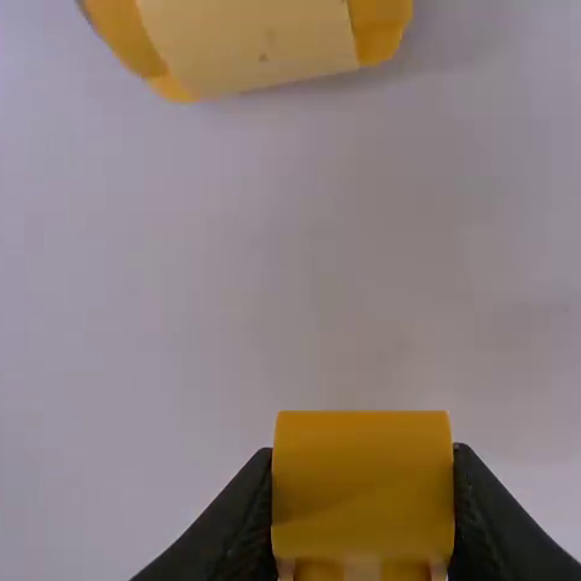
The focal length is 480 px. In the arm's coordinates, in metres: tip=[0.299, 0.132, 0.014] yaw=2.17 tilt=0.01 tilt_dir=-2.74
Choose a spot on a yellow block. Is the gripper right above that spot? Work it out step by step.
Yellow block: at (363, 490)
Going straight down, the gripper lands at: (361, 474)
Gap right in the picture: about 0.000 m
Gap up in the picture: about 0.007 m, after correcting for the viewing angle (in raw pixels, the point is below the landing spot)
Picture right, in the arm's axes = (cos(yaw), sin(yaw)) = (cos(2.17), sin(2.17)) = (-0.564, 0.826)
Picture up, in the arm's axes = (-sin(yaw), cos(yaw)) = (-0.826, -0.564)
Move = gap right * picture right + gap up * picture up = 0.000 * (-0.564, 0.826) + 0.007 * (-0.826, -0.564) = (-0.006, -0.004) m
New position = tip + move = (0.299, 0.132) + (-0.006, -0.004) = (0.293, 0.128) m
Distance to move = sqrt((-0.006)^2 + (-0.004)^2) = 0.007 m
Lined up (within 0.02 m)? 0.007 < 0.02, so yes
